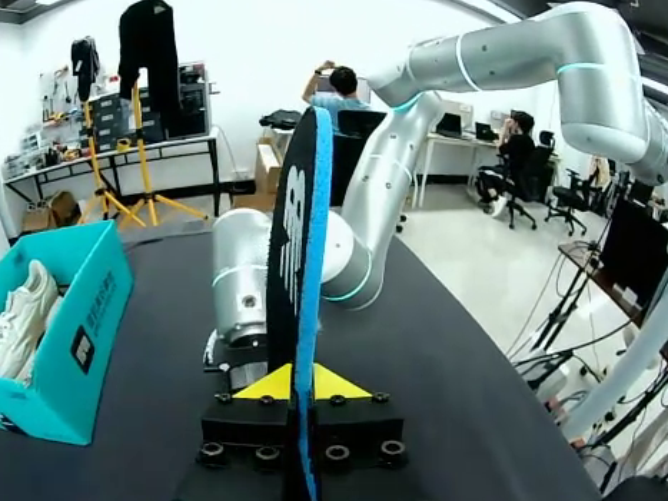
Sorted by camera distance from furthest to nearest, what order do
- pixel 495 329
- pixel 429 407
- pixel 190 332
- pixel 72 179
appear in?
pixel 72 179 > pixel 495 329 > pixel 190 332 > pixel 429 407

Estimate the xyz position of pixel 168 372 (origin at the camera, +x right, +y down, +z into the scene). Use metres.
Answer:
(-0.254, 0.193, 0.392)

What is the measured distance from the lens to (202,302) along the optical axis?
54.1cm

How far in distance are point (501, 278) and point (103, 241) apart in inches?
93.32

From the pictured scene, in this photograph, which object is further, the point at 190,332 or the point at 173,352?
the point at 190,332

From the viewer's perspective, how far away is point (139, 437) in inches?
11.33

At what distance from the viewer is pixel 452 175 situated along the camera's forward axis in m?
3.821

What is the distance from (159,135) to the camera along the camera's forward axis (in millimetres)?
2108

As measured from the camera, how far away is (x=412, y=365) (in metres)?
0.453

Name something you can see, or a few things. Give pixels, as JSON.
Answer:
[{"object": "blue insole", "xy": [302, 231]}]

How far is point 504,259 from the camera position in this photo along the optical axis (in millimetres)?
2300

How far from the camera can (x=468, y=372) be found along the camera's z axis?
43.9 centimetres

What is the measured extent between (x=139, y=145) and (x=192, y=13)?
5.028 feet

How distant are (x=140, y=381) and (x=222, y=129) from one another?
110.53 inches

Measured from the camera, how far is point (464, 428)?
350 millimetres

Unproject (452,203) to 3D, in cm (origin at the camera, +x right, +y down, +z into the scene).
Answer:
(136.5, -52.5, 325.0)

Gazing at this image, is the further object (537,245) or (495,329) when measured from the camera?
(537,245)

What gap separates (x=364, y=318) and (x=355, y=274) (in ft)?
0.569
